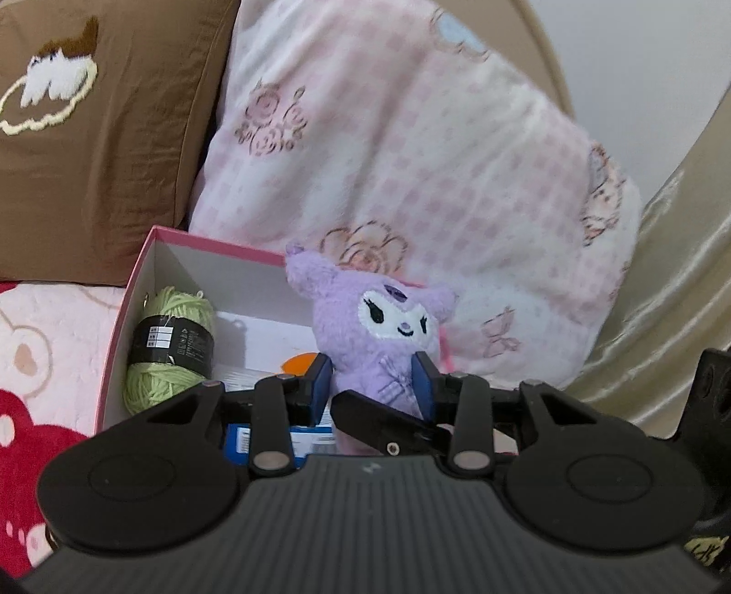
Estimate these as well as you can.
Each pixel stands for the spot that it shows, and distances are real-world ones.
Question: What is the direct line distance between pixel (400, 421) and pixel (562, 350)? Round it.
Answer: approximately 0.45 m

Question: What is the direct line distance between pixel (179, 110) and pixel (459, 134)? Round it.
Answer: approximately 0.28 m

Question: What is the direct line distance between pixel (364, 329) and pixel (437, 186)? Round it.
Answer: approximately 0.24 m

Question: Estimate depth: pixel (179, 110). Round it.
Answer: approximately 0.25 m

Question: Work out how far pixel (562, 350) is from the camera's viewpoint. Round it.
Answer: approximately 0.45 m

